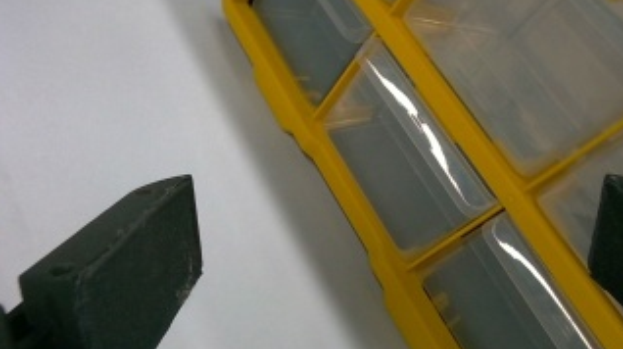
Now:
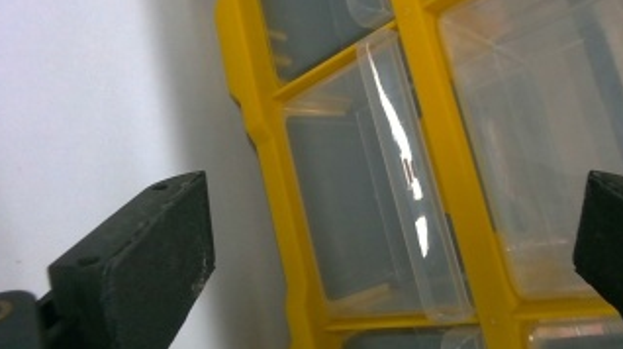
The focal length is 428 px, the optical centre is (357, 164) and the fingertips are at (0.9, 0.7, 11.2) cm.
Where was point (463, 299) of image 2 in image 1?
[485, 193]
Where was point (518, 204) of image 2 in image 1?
[500, 111]
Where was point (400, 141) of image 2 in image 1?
[405, 104]
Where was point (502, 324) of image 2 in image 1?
[517, 198]
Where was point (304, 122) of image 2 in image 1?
[342, 131]
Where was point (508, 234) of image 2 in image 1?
[499, 135]
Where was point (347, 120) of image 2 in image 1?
[374, 123]
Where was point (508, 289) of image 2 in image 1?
[514, 174]
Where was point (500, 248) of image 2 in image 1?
[498, 148]
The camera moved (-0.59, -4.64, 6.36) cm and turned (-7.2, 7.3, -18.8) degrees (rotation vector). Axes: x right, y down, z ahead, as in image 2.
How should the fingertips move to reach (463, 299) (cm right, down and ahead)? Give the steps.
In image 1: (485, 193)
Lens distortion: small
Without the rotation = (485, 193) rotated by (7.2, -7.3, 18.8) degrees = (421, 170)
Shift in y = 170 - 299 = -129 px
Pixels from centre = 170 - 164 = 6 px
Depth = (focal length * move down - pixels from centre * move ahead) / shift = (428 * (-4.64) - 6 * 6.36) / (-129) = (-1985.92 - 38.16) / (-129) = -2024.08 / (-129) = 15.7 cm
Right of the camera = (x - centre x) * depth / focal length = (463 - 357) * 15.7 / 428 = 3.9 cm
Down from the camera = (y - centre y) * depth / focal length = (299 - 164) * 15.7 / 428 = 5.0 cm
From the fingertips = (right, down, depth) - fingertips = (3.9, 5.0, 15.7) - (0.9, 0.7, 11.2) = (3.0, 4.3, 4.5) cm
Would closing now pinch that exact spot? no
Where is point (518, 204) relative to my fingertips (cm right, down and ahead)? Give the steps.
In image 1: (500, 111)
Lens distortion: small
Without the rotation = (500, 111) rotated by (7.2, -7.3, 18.8) degrees = (462, 99)
Shift in y = 99 - 204 = -105 px
Pixels from centre = 99 - 164 = -65 px
Depth = (focal length * move down - pixels from centre * move ahead) / shift = (428 * (-4.64) - (-65) * 6.36) / (-105) = (-1985.92 - (-413.4)) / (-105) = -1572.52 / (-105) = 15.0 cm
Right of the camera = (x - centre x) * depth / focal length = (518 - 357) * 15.0 / 428 = 5.6 cm
Down from the camera = (y - centre y) * depth / focal length = (204 - 164) * 15.0 / 428 = 1.4 cm
From the fingertips = (right, down, depth) - fingertips = (5.6, 1.4, 15.0) - (0.9, 0.7, 11.2) = (4.7, 0.7, 3.8) cm
Would closing now pinch that exact spot? no
